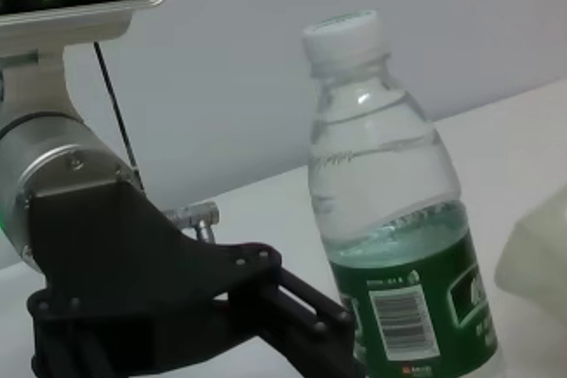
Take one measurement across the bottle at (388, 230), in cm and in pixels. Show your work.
True size ≈ 5.8 cm
Edges: (323, 247), (465, 211)
Apparent size = √((465 − 323)² + (247 − 211)²) = 146 px
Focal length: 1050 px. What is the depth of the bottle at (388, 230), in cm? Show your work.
Distance = focal length × true size ÷ apparent size = 1050 × 5.8 ÷ 146 = 41.7 cm
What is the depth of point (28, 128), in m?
0.47
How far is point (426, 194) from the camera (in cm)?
42.0
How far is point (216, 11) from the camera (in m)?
0.87
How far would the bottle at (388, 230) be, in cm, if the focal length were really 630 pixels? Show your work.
Distance = focal length × true size ÷ apparent size = 630 × 5.8 ÷ 146 = 25.0 cm
